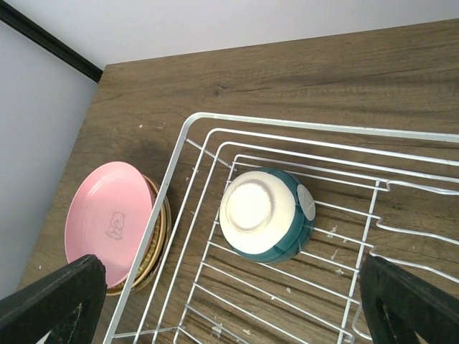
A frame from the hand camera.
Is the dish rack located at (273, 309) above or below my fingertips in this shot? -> The dish rack located at (273, 309) appears below the fingertips in the shot.
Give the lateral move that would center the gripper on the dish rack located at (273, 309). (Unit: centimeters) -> Should be 5.1 centimeters right.
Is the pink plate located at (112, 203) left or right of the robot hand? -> Easy: left.
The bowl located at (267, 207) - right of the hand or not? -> Yes.
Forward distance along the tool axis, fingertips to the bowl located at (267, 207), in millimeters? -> Approximately 181 millimeters.
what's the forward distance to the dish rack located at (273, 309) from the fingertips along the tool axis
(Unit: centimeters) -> Around 16.4 centimeters to go.
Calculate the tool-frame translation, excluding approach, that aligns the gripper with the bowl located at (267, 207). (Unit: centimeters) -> The gripper should go 3.7 centimeters right and 8.8 centimeters down.
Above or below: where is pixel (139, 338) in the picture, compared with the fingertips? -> In the picture, pixel (139, 338) is below the fingertips.
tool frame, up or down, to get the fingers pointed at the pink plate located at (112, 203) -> Shift down.
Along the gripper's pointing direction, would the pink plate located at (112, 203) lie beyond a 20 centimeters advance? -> Yes.
